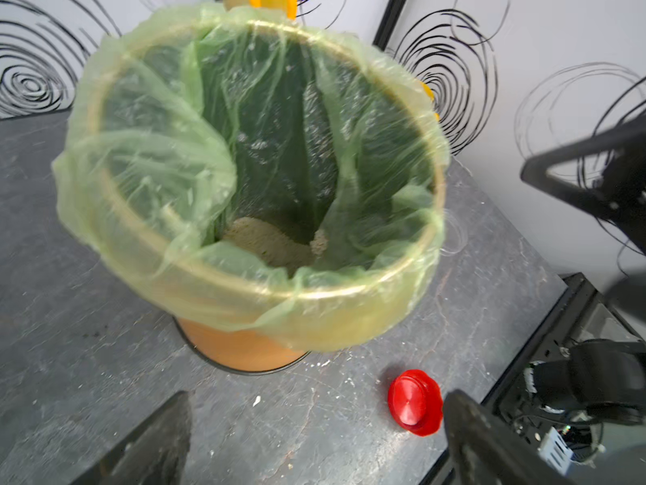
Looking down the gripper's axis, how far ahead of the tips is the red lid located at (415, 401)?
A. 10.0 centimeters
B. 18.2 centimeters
B.

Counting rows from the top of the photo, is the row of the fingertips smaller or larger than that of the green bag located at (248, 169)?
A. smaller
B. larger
B.

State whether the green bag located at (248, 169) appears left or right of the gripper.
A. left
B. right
A.

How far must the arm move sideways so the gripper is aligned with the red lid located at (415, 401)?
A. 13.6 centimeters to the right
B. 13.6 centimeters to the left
A.

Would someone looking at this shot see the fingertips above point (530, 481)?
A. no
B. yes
B.

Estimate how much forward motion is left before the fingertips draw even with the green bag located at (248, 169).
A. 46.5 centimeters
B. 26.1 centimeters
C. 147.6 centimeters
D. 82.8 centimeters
B.

